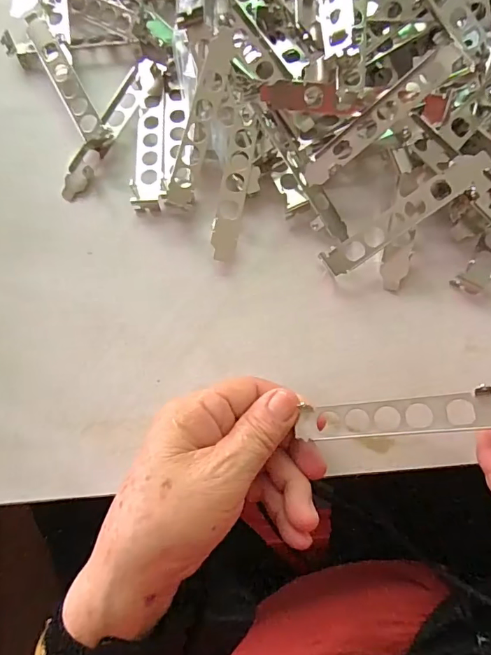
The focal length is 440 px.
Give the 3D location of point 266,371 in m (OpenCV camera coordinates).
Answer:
(0.014, 0.029, 0.290)

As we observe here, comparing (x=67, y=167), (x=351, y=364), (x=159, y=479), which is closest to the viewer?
(x=159, y=479)

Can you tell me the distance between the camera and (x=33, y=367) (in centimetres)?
29.8

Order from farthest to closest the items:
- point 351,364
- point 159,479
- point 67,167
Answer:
point 67,167, point 351,364, point 159,479

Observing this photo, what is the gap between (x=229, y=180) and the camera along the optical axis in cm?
30.0

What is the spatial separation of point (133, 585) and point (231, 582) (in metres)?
0.287

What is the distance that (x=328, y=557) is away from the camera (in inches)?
18.35

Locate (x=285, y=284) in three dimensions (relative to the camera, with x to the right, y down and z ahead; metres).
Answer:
(0.028, -0.030, 0.302)

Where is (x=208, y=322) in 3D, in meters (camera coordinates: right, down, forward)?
(-0.025, -0.003, 0.300)

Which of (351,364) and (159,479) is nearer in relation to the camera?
(159,479)

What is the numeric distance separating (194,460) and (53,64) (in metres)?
0.308

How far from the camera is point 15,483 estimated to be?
0.945ft

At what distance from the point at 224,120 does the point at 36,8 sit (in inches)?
7.08

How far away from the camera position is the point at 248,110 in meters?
0.297

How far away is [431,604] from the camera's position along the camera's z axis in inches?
12.68

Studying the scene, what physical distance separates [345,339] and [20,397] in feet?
0.732

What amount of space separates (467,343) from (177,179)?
227 millimetres

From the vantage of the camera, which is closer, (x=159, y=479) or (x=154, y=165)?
(x=159, y=479)

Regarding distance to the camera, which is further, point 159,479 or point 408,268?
point 408,268

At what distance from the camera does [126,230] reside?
31.4 centimetres

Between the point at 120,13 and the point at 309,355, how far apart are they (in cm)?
29.4

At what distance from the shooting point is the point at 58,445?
0.291 metres

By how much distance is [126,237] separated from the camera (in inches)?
12.31
